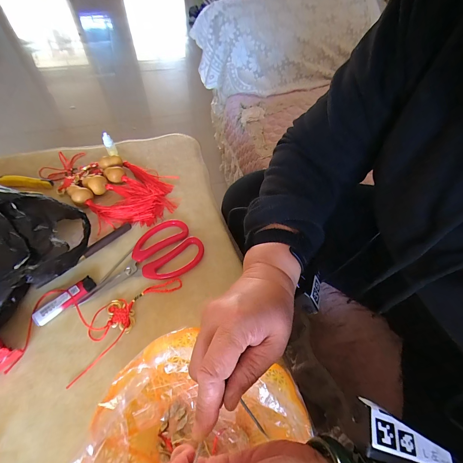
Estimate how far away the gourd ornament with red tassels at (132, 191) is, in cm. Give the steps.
Endpoints: (38, 172), (173, 187)
Real span ≈ 25.5 cm
Span in pixels = sqrt((173 - 38)^2 + (187 - 172)^2) = 136 px
Focal length ≈ 250 px
Depth = focal length * real span / span in pixels = 250 * 25.5 / 136 = 46.9 cm
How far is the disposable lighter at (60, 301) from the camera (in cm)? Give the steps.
Endpoints: (33, 321), (94, 281)
Real span ≈ 10.1 cm
Span in pixels = sqrt((94 - 33)^2 + (321 - 281)^2) = 73 px
Depth = focal length * real span / span in pixels = 250 * 10.1 / 73 = 34.6 cm
